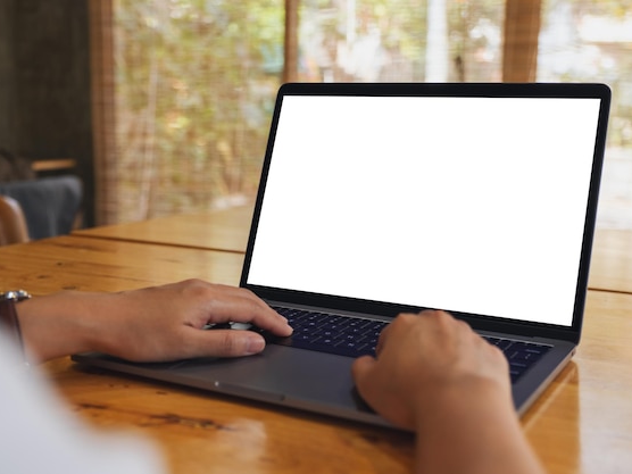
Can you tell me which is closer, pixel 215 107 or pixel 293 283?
pixel 293 283

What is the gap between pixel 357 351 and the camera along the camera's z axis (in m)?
0.73

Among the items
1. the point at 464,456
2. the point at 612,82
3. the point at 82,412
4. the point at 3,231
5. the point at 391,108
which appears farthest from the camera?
the point at 612,82

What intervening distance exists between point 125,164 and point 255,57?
1.10 metres

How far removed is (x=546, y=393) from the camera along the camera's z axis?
26.8 inches

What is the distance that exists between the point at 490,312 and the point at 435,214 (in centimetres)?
13

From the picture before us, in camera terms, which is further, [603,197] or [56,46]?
[56,46]

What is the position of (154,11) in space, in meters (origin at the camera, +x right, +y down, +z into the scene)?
(-0.97, -1.35, 4.76)

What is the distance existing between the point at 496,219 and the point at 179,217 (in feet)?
3.66

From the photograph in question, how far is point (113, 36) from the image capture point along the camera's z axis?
4.89 m

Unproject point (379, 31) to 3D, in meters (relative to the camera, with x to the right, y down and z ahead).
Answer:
(0.33, -1.09, 4.17)

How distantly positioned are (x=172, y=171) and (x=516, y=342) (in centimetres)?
421

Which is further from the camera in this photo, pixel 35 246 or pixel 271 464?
pixel 35 246

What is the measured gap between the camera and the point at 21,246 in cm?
144

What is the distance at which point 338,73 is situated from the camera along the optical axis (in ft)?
14.1

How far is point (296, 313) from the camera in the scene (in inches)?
34.7

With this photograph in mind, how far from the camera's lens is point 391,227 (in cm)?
90

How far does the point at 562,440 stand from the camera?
1.91ft

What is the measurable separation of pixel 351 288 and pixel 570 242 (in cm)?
25

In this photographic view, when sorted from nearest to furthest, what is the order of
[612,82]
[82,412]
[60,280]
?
[82,412] < [60,280] < [612,82]

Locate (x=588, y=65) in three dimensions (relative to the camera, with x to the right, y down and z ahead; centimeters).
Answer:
(129, -82, 372)

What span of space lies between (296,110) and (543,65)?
122 inches

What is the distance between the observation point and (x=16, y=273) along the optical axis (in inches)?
46.8
